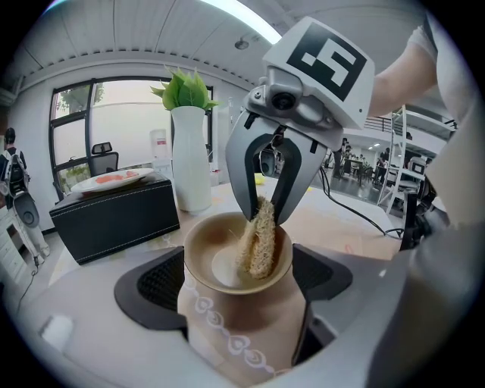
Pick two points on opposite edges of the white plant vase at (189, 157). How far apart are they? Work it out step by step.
Physical size ≈ 7.6 cm
Edges: (172, 159), (207, 157)
Apparent size = √((207 − 172)² + (159 − 157)²) = 35 px
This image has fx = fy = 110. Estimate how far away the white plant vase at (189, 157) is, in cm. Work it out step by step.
Depth = focal length × physical size / apparent size = 110 × 7.6 / 35 = 23.9 cm
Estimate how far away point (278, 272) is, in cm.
9.2
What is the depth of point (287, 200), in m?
0.121
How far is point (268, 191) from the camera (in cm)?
42.1
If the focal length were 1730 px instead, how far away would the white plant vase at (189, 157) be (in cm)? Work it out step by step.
Depth = focal length × physical size / apparent size = 1730 × 7.6 / 35 = 375.7 cm
